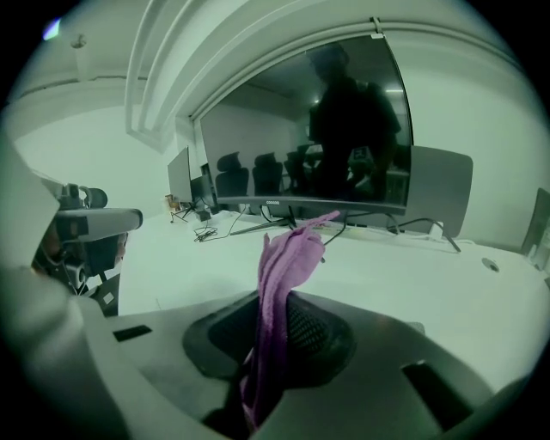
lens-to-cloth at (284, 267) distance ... 95 mm
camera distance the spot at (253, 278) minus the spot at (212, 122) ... -118 mm
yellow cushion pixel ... no yellow cushion in this image
